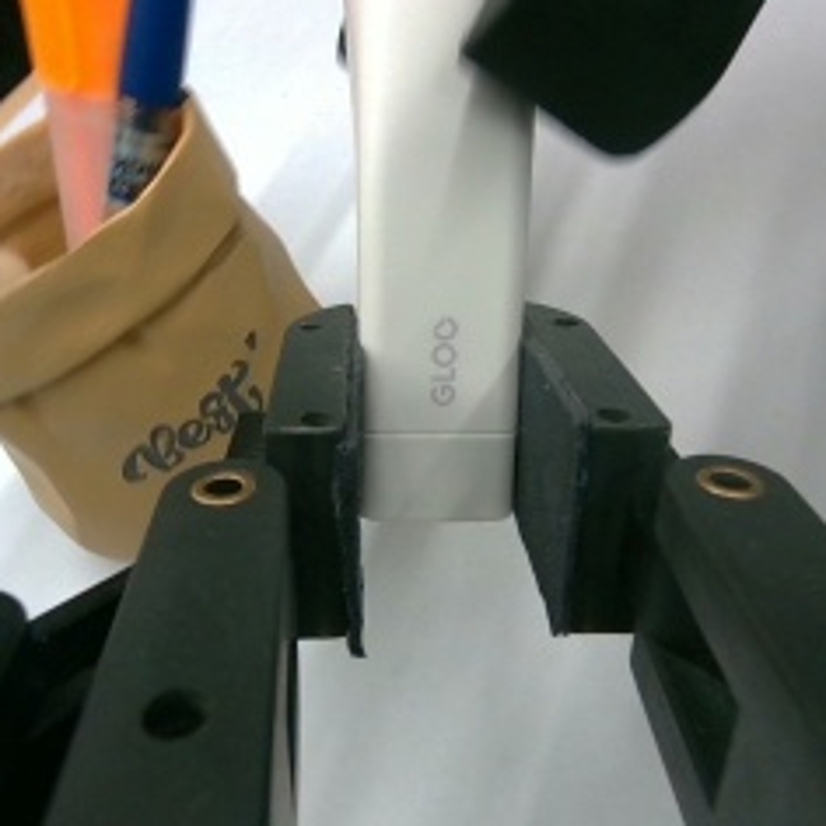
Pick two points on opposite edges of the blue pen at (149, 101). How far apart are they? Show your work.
Physical size ≈ 1.0 cm
Endpoints: (121, 98), (176, 104)
Size in pixels = √((176 - 121)² + (104 - 98)²) = 55 px
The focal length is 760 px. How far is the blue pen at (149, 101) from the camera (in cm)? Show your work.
Distance from the camera = focal length × physical size / size in pixels = 760 × 1.0 / 55 = 13.8 cm
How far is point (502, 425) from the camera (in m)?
0.10
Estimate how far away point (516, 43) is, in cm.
6.5
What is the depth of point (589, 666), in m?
0.13
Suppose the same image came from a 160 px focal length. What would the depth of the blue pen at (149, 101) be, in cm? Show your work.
Distance from the camera = focal length × physical size / size in pixels = 160 × 1.0 / 55 = 2.9 cm
